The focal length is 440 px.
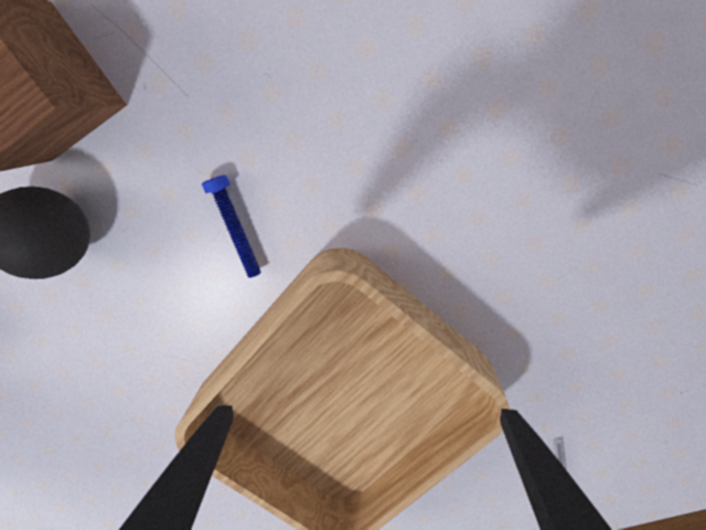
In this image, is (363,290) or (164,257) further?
(164,257)

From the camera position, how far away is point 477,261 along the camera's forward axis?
0.223 meters

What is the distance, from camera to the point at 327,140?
0.204m

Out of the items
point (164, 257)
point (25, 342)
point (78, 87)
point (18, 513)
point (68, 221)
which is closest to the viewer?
point (78, 87)

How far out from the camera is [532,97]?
7.65 inches

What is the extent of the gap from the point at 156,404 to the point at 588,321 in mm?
249

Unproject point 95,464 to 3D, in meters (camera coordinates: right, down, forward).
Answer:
(-0.165, 0.127, 0.282)

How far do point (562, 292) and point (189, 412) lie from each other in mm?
200

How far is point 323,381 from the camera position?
0.816 feet

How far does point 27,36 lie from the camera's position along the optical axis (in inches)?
6.36

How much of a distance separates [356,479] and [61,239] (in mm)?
211

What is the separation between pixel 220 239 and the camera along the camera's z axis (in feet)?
0.735

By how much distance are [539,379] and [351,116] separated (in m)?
0.174

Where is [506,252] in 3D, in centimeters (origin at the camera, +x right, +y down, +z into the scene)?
(7.7, -0.6, 22.0)

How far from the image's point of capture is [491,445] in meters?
0.264

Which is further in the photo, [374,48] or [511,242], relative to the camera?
[511,242]

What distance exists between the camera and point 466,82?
0.193m
